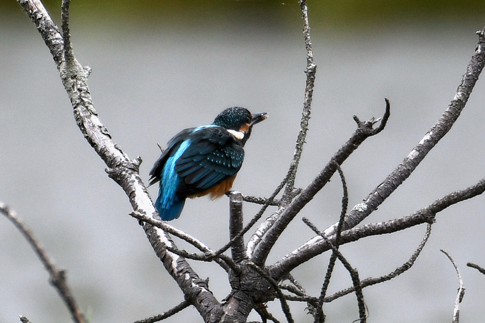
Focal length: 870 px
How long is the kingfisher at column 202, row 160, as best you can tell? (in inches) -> Probably 6.1 in.
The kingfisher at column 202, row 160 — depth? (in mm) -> It's roughly 917 mm from the lens.
